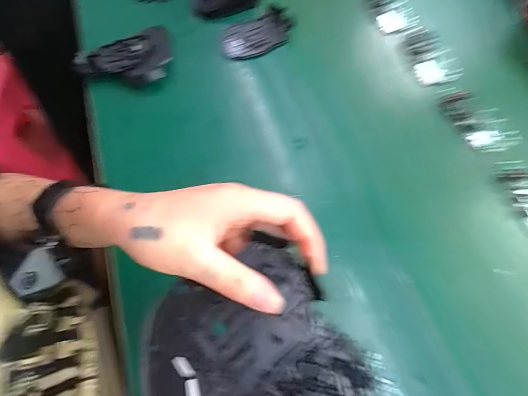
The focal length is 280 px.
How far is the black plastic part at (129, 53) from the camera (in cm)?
41.7
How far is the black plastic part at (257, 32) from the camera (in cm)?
43.0
